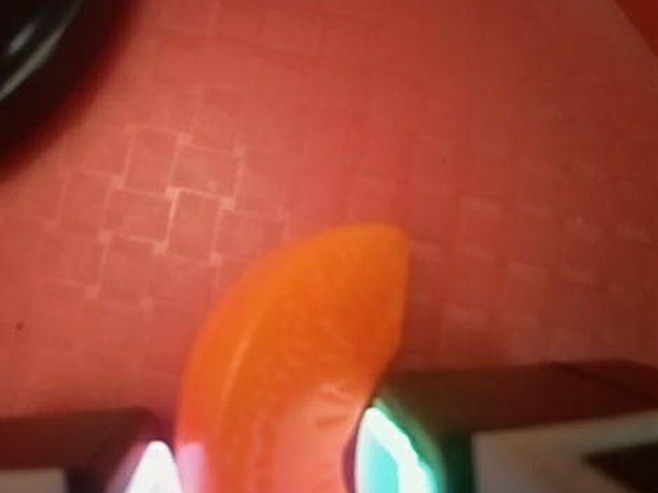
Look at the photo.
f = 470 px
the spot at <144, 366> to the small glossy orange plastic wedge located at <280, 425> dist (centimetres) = 2
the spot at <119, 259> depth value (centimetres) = 7
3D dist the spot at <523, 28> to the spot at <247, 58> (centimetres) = 5
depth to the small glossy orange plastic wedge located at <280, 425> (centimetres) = 6
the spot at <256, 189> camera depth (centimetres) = 7
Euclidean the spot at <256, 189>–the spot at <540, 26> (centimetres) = 6
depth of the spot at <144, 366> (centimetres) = 6
